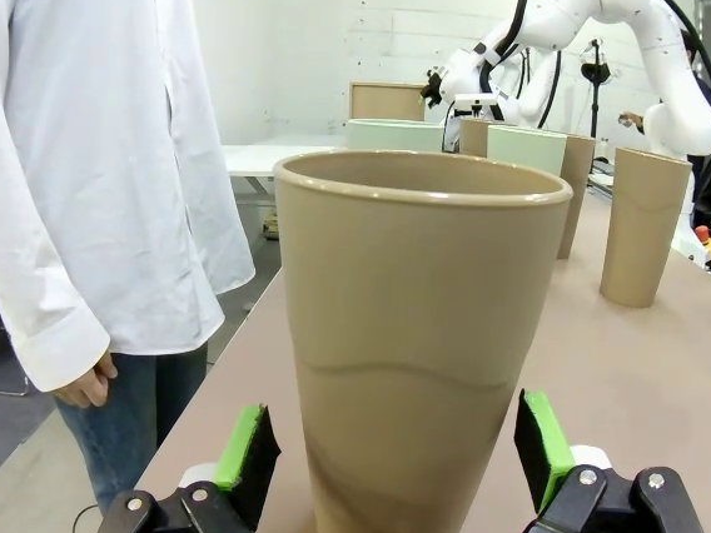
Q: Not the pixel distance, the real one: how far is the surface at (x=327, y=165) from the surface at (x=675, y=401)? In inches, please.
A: 11.9
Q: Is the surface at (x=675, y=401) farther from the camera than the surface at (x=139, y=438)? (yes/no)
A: no
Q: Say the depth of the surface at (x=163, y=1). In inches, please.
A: 18.4
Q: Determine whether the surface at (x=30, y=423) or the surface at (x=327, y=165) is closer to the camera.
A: surface at (x=327, y=165)
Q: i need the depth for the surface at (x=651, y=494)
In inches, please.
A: 2.8
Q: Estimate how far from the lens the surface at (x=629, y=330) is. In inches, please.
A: 14.4
